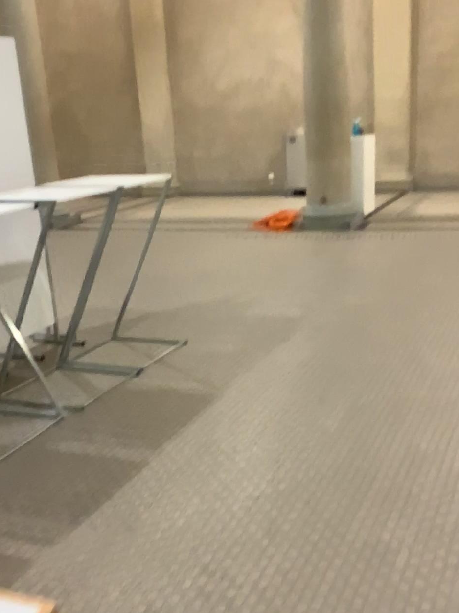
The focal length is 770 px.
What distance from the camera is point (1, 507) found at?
306cm

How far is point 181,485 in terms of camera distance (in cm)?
316

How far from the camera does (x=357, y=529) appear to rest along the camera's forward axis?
2.76 m

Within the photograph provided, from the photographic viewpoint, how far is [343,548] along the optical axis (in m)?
2.65

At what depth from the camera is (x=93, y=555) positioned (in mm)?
2677

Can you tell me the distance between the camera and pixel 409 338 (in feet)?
15.6

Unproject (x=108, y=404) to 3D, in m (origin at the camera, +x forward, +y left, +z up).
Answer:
(4.12, 0.65, -0.53)

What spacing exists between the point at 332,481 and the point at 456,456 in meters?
0.59

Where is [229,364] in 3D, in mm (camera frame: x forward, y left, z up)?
(4608, 0, -348)

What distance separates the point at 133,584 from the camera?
8.15 feet

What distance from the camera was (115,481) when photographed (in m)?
3.24

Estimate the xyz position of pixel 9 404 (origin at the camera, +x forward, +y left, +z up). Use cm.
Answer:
(417, 119, -53)

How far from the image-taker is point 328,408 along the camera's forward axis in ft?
12.8
